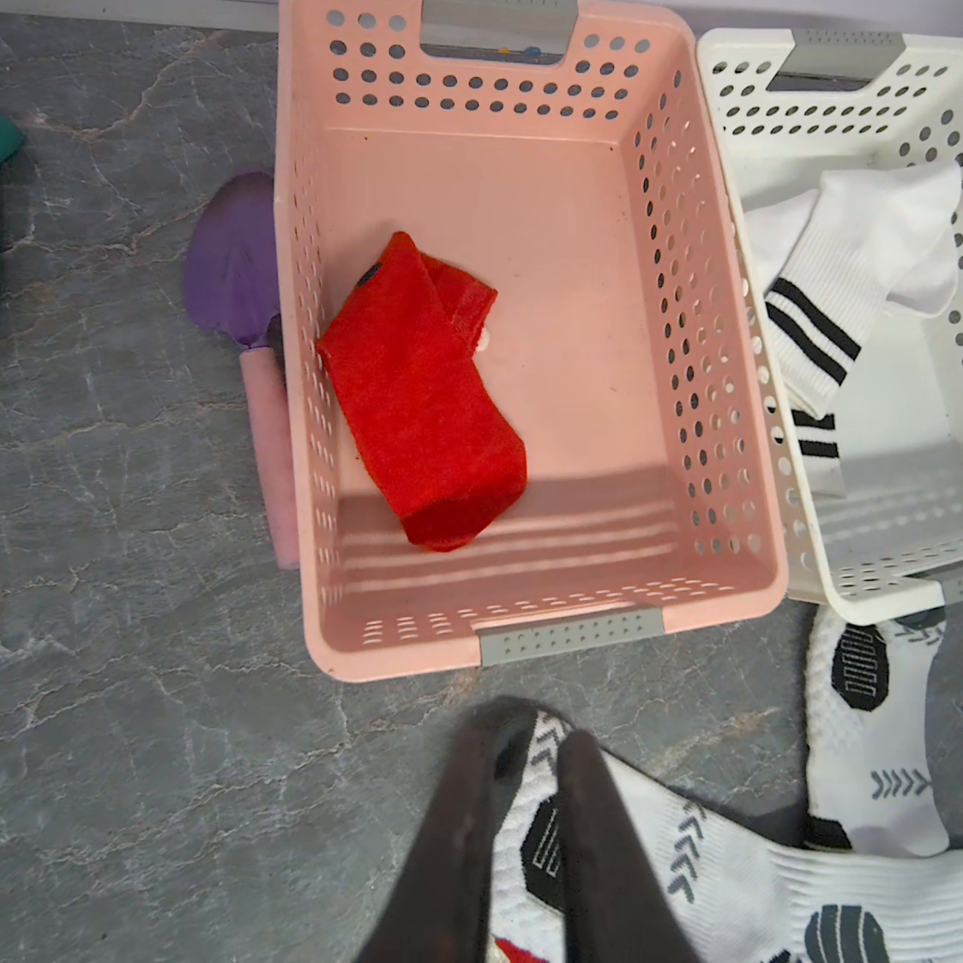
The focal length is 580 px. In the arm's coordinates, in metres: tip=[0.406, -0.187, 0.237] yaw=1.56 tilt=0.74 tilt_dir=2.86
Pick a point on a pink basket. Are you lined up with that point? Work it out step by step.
Pink basket: at (568, 633)
Going straight down, the gripper lands at: (431, 668)
Gap right in the picture ≈ 0.056 m
Gap up in the picture ≈ 0.012 m
Picture right, in the arm's axes = (cos(yaw), sin(yaw)) = (cos(1.56), sin(1.56)) = (0.011, 1.000)
Picture up, in the arm's axes = (-sin(yaw), cos(yaw)) = (-1.000, 0.011)
Move = gap right × picture right + gap up × picture up = 0.056 × (0.011, 1.000) + 0.012 × (-1.000, 0.011) = (-0.011, 0.056) m
Goal = tip + move = (0.406, -0.187) + (-0.011, 0.056) = (0.395, -0.131) m
Length of the move = √((-0.011)² + 0.056²) = 0.057 m
Lined up (within 0.02 m)? 0.057 ≥ 0.02, so no
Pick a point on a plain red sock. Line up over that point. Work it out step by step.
Plain red sock: at (424, 396)
Going straight down, the gripper lands at: (431, 668)
Gap right in the picture ≈ -0.002 m
Gap up in the picture ≈ 0.118 m
Picture right, in the arm's axes = (cos(yaw), sin(yaw)) = (cos(1.56), sin(1.56)) = (0.011, 1.000)
Picture up, in the arm's axes = (-sin(yaw), cos(yaw)) = (-1.000, 0.011)
Move = gap right × picture right + gap up × picture up = -0.002 × (0.011, 1.000) + 0.118 × (-1.000, 0.011) = (-0.118, -0.001) m
Goal = tip + move = (0.406, -0.187) + (-0.118, -0.001) = (0.288, -0.188) m
Length of the move = √((-0.118)² + (-0.001)²) = 0.118 m
Already lined up (within 0.02 m)? 0.118 ≥ 0.02, so no
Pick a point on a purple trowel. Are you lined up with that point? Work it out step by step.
Purple trowel: at (235, 271)
Going straight down, the gripper lands at: (431, 668)
Gap right in the picture ≈ -0.100 m
Gap up in the picture ≈ 0.177 m
Picture right, in the arm's axes = (cos(yaw), sin(yaw)) = (cos(1.56), sin(1.56)) = (0.011, 1.000)
Picture up, in the arm's axes = (-sin(yaw), cos(yaw)) = (-1.000, 0.011)
Move = gap right × picture right + gap up × picture up = -0.100 × (0.011, 1.000) + 0.177 × (-1.000, 0.011) = (-0.178, -0.098) m
Goal = tip + move = (0.406, -0.187) + (-0.178, -0.098) = (0.228, -0.285) m
Length of the move = √((-0.178)² + (-0.098)²) = 0.203 m
Lined up (within 0.02 m)? 0.203 ≥ 0.02, so no
